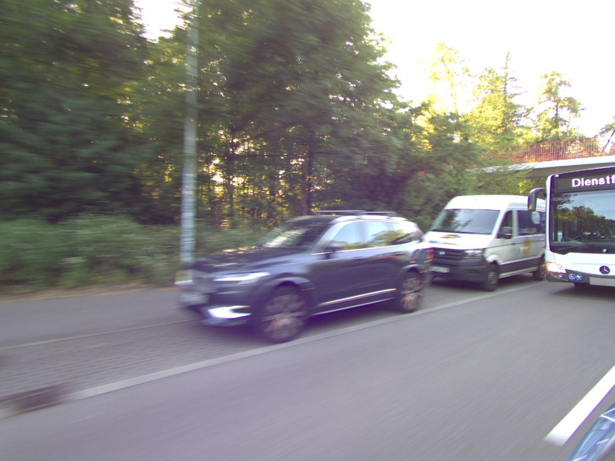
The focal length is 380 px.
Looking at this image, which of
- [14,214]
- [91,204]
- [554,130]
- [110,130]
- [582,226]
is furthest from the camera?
[554,130]

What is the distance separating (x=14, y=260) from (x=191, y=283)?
13.1 ft

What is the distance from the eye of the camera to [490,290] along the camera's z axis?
9.64m

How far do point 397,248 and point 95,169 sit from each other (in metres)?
7.20

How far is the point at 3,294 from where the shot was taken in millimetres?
6796

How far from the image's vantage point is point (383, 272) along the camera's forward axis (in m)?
6.55

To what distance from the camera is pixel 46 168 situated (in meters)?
7.98

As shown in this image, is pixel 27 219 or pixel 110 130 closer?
pixel 27 219

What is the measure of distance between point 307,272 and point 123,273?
526 cm

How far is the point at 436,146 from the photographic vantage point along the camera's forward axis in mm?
14970

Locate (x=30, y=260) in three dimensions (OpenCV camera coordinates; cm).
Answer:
(-509, 52, 699)

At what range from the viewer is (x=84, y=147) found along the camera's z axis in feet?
26.6

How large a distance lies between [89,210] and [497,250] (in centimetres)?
1033

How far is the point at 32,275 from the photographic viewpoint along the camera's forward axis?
7092mm

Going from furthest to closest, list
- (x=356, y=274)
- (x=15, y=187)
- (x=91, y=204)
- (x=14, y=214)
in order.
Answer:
(x=91, y=204) > (x=14, y=214) > (x=15, y=187) > (x=356, y=274)

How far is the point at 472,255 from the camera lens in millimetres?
9553

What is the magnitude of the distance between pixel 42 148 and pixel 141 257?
10.5ft

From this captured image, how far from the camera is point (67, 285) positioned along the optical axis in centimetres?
758

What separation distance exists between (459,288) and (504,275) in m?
1.45

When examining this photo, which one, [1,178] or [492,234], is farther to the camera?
[492,234]

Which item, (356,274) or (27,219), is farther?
(27,219)

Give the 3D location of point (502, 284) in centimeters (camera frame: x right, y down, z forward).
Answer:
(546, 144, 1070)

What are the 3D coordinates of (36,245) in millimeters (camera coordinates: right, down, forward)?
(-5286, 280, 7433)
